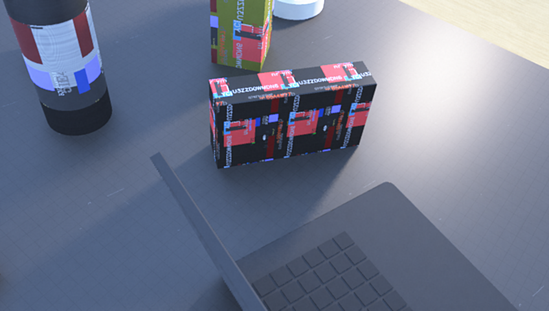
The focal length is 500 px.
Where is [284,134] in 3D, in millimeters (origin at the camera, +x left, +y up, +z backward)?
(-11, 23, -556)

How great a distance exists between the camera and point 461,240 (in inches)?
20.88

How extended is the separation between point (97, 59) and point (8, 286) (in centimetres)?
24.5

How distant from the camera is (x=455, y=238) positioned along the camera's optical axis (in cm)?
53.1

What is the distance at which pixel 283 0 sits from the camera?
29.65 inches

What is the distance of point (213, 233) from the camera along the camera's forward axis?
277 millimetres

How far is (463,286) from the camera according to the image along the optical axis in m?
0.481

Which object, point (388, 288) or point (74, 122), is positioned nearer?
point (388, 288)

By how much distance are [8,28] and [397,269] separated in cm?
61.7

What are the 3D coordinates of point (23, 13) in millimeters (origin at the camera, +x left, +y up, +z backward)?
(232, 131, -465)

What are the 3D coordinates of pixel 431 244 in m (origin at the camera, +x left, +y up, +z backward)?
(-0.159, -0.090, -0.509)

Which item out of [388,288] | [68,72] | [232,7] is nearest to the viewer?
[388,288]

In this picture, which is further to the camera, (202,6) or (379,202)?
(202,6)

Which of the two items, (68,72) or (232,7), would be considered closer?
(68,72)

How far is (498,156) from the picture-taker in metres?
0.617

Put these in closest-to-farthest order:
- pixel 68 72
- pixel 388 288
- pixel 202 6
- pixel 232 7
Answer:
pixel 388 288, pixel 68 72, pixel 232 7, pixel 202 6

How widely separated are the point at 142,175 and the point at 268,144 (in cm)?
14.4

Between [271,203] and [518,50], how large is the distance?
7.485 ft

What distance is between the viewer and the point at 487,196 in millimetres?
573

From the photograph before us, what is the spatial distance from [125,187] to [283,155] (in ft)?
0.589

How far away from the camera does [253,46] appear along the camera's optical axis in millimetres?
659

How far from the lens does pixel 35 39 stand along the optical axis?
48.5 centimetres

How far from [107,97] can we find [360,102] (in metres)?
0.294
